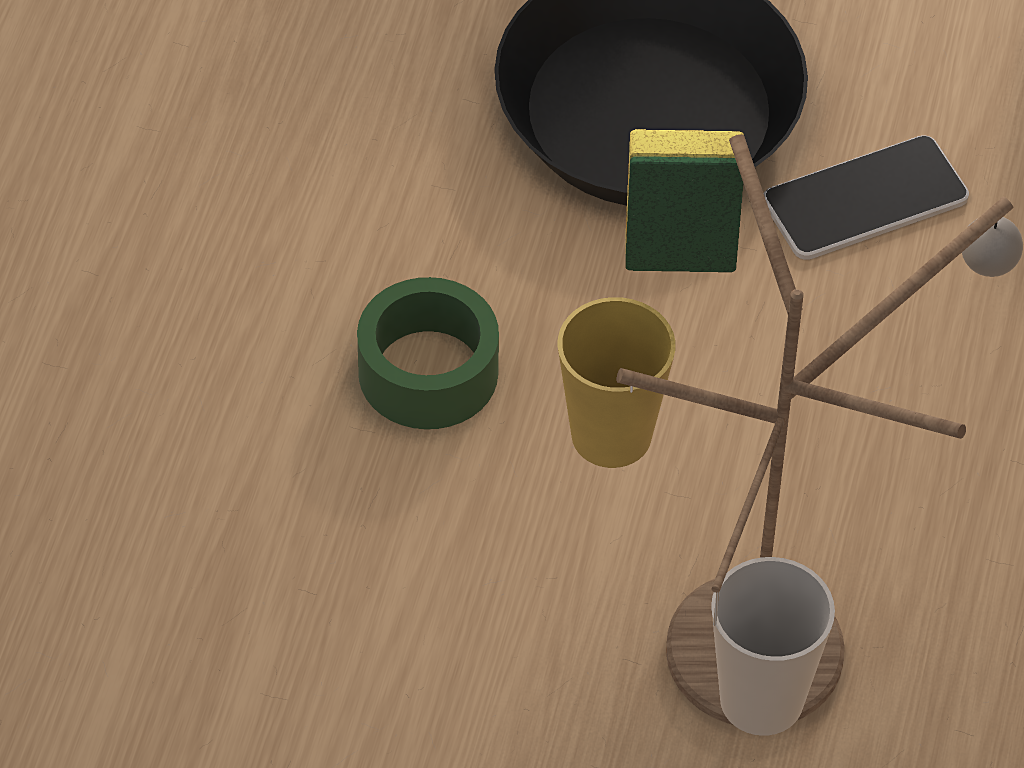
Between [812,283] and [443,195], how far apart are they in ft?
0.95

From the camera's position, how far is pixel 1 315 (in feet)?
9.29

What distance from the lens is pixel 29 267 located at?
2.86 metres

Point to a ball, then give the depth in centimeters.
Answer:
[995, 250], 243.5 centimeters

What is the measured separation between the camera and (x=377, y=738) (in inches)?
103.13

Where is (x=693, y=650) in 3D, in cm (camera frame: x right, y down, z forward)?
(12.6, 18.5, 264.8)

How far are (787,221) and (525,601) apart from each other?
0.39 meters

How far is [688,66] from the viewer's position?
298.0 cm

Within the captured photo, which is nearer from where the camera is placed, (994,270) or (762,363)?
(994,270)

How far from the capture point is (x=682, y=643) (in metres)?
2.65

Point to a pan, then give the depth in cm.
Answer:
(645, 79), 297.1 cm

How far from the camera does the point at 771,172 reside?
2.92 meters

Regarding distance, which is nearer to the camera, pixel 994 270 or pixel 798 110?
pixel 994 270

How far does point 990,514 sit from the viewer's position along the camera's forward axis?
273.6 cm

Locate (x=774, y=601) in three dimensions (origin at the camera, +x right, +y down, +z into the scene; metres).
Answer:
(0.167, 0.138, 2.423)

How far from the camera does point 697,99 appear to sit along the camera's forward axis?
2.96m

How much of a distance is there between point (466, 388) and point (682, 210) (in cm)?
37.2

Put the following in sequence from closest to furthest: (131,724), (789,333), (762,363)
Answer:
(789,333), (131,724), (762,363)

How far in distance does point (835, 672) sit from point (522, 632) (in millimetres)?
220
